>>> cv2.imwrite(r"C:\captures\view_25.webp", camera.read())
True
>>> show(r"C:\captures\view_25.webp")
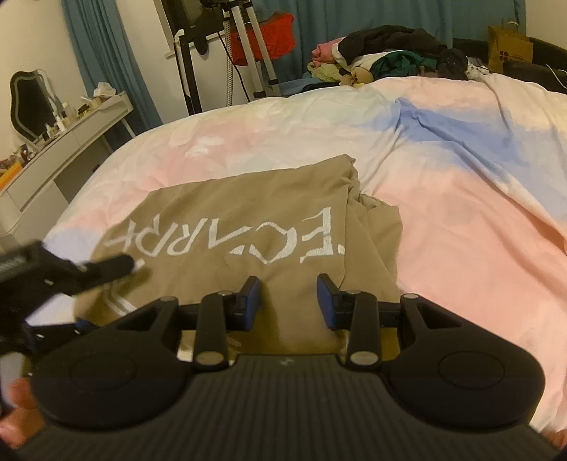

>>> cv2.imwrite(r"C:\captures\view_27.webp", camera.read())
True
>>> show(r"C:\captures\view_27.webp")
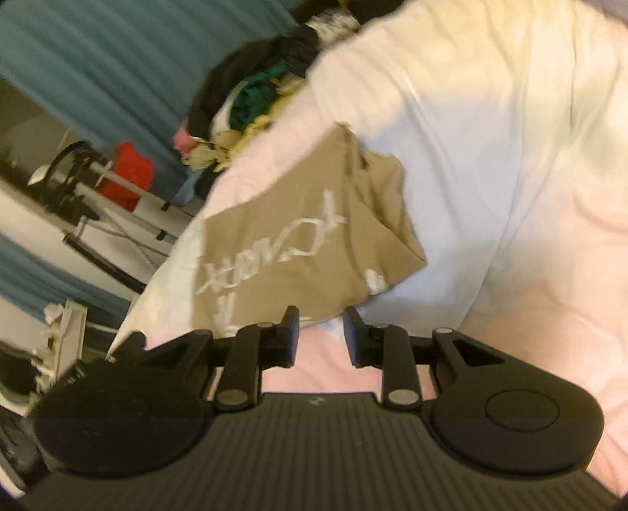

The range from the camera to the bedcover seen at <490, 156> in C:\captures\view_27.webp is 21.7 cm.
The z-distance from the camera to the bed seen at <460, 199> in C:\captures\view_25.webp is 23.2 cm.
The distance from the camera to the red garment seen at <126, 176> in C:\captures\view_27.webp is 96.6 cm.
